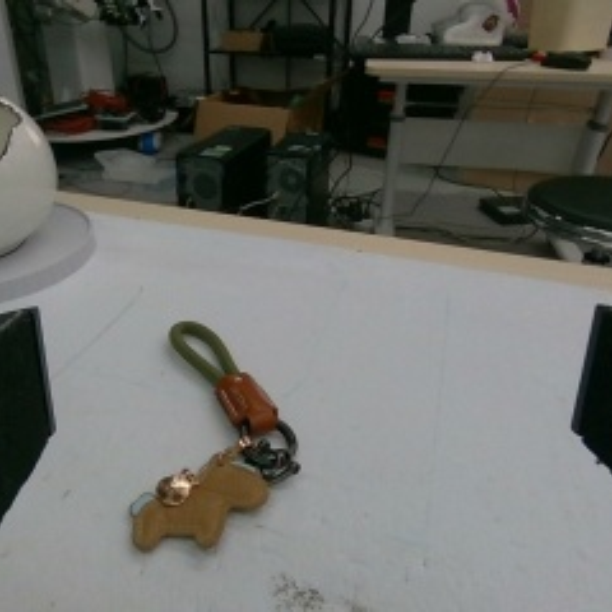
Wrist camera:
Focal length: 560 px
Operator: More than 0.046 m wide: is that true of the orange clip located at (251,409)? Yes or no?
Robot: no
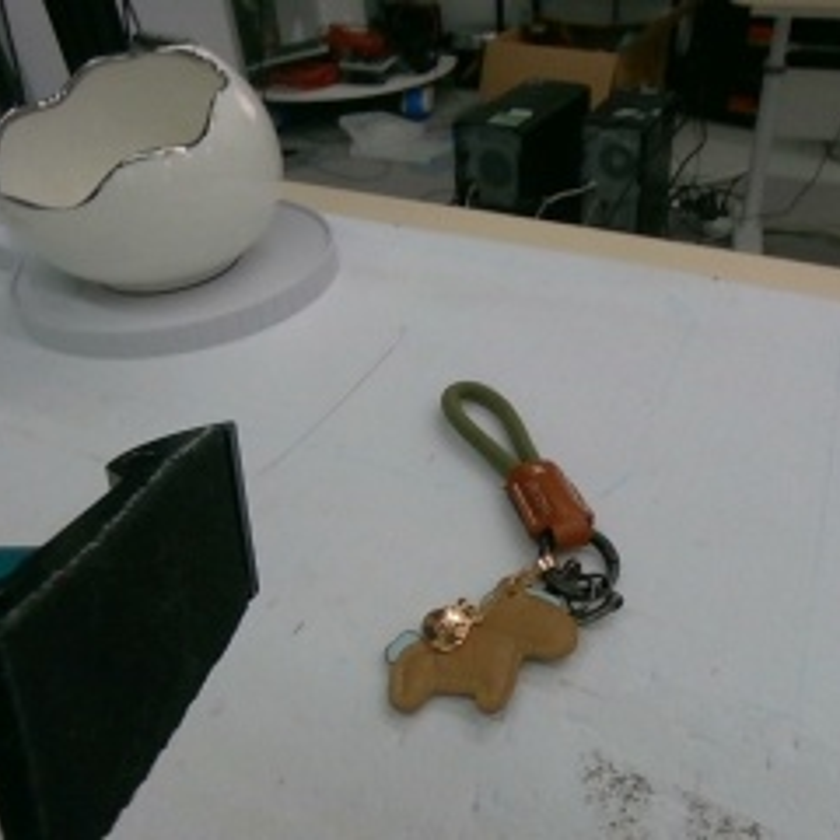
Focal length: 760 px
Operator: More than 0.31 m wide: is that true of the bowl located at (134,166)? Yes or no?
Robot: no
